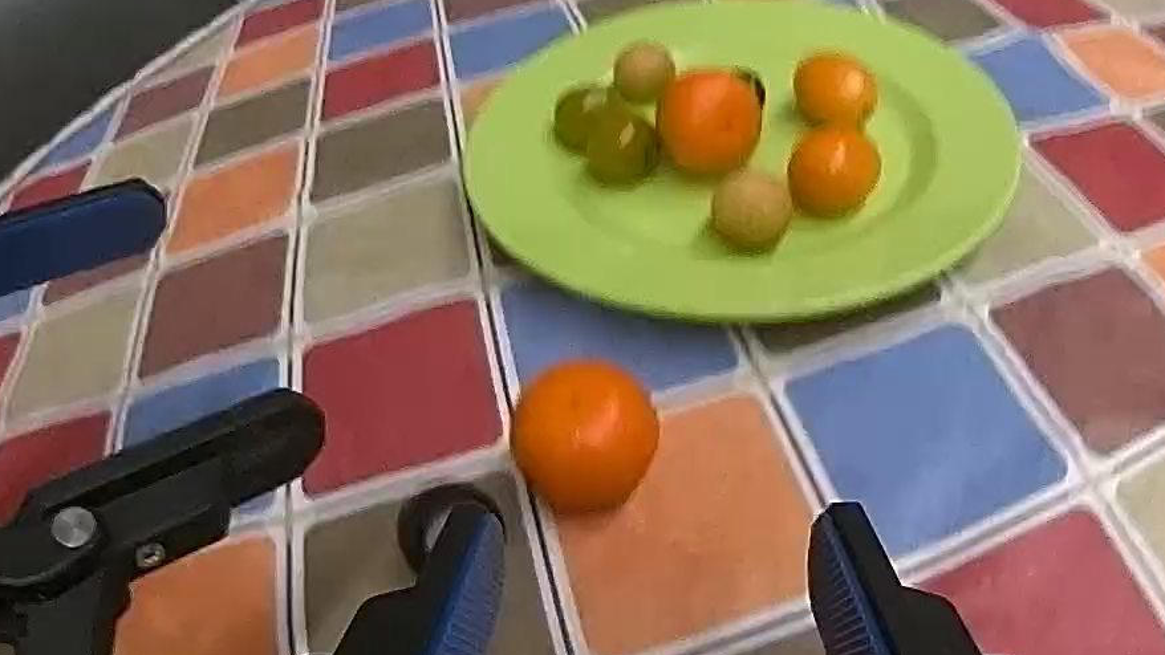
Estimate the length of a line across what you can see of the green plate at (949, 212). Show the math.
Physical size ≈ 21.4 cm
Edge pixels: (464, 157), (1022, 164)
Size in the image = √((1022 − 464)² + (164 − 157)²) = 558 px
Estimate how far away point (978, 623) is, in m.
0.185
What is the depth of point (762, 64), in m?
0.367
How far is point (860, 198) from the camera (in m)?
0.280
